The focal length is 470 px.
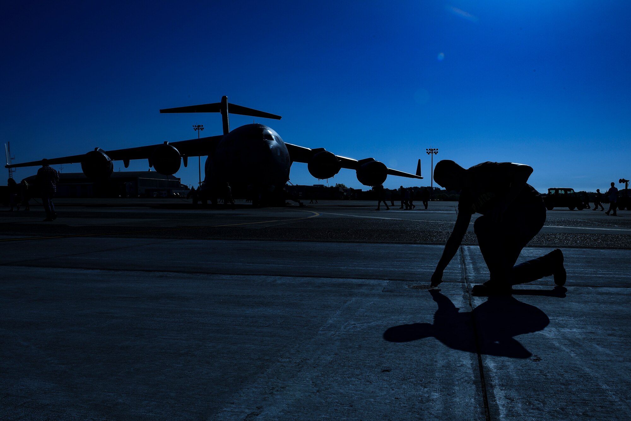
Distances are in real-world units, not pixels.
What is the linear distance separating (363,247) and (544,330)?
404 centimetres

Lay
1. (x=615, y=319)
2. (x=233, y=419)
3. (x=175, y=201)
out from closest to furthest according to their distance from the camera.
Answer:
(x=233, y=419) < (x=615, y=319) < (x=175, y=201)

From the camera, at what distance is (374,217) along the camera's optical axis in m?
14.6

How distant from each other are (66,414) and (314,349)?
104 cm

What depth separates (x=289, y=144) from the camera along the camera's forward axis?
28.8m

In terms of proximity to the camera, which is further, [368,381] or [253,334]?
[253,334]

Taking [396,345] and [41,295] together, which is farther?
[41,295]

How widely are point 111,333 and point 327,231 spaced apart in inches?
269

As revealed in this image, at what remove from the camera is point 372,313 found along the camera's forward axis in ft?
9.34

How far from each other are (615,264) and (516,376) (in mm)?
3800

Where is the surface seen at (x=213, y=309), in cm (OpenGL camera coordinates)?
(-65, -63, -298)

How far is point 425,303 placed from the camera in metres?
3.11

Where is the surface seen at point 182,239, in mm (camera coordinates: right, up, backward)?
(-2140, -461, -7492)

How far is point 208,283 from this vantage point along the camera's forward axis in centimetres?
391

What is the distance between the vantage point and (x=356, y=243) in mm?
7004

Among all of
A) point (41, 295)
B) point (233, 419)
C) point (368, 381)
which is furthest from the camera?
point (41, 295)

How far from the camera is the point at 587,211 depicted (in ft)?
85.9

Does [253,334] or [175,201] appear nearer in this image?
[253,334]

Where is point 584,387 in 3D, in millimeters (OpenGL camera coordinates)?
(1000, -658, -1734)

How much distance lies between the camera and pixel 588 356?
2.07 meters

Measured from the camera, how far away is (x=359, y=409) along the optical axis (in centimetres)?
159

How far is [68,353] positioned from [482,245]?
279 cm

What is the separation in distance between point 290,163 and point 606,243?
748 inches
